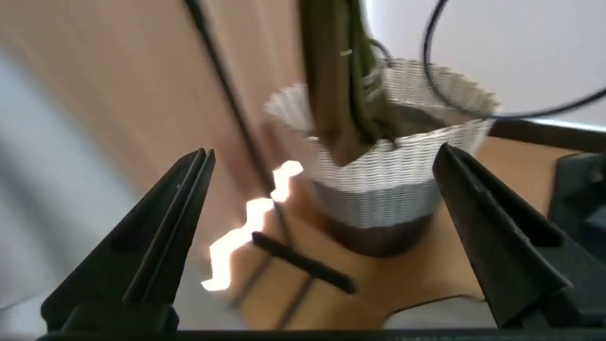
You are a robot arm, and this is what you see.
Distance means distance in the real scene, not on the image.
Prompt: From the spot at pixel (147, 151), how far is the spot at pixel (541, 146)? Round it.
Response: 50 inches

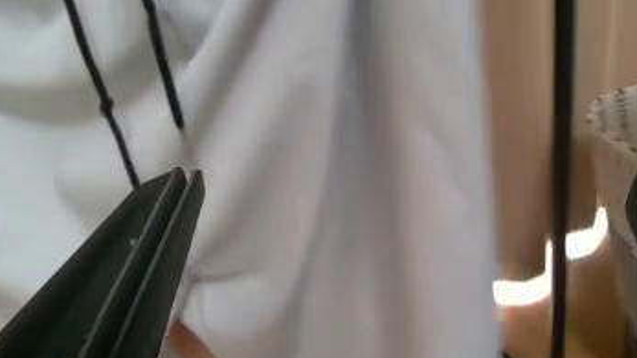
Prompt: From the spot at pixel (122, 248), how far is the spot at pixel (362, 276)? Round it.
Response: 11 inches

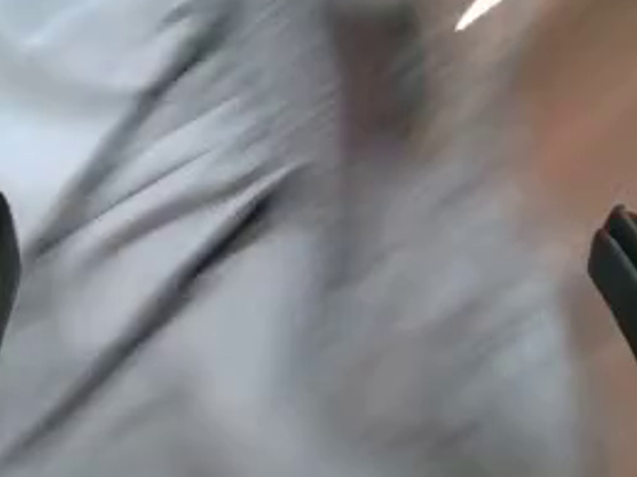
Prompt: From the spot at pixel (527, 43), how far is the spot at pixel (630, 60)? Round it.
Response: 3 inches

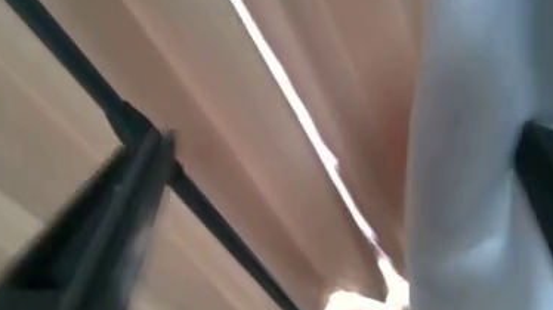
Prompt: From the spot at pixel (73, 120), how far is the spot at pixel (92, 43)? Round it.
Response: 4 inches

